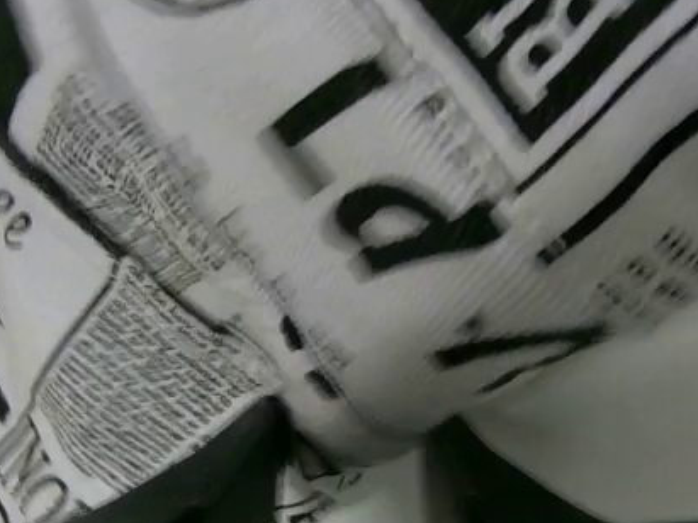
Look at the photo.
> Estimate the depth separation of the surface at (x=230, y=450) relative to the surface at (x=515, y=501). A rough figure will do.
Depth difference is 24 millimetres.
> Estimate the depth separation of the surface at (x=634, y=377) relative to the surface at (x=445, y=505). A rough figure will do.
Depth difference is 31 millimetres.
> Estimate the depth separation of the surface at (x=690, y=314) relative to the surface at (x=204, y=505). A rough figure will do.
Depth difference is 36 millimetres.
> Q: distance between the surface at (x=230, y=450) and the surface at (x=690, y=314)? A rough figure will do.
Approximately 84 millimetres.
